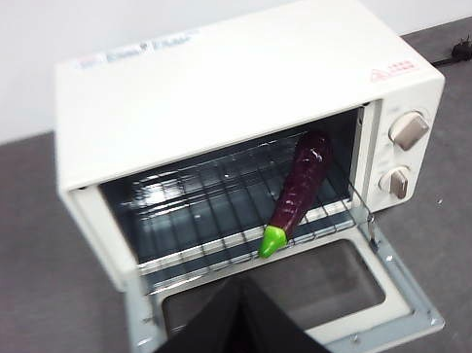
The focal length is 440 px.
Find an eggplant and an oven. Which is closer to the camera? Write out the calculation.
Eggplant: pixel (313, 148), depth ~ 48.3 cm
Oven: pixel (181, 125), depth ~ 39.8 cm
Depths: 39.8 < 48.3
Answer: oven
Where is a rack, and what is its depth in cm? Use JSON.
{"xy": [195, 220], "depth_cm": 55.8}
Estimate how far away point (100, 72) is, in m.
0.474
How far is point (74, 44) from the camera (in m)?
0.673
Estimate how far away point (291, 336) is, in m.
0.092
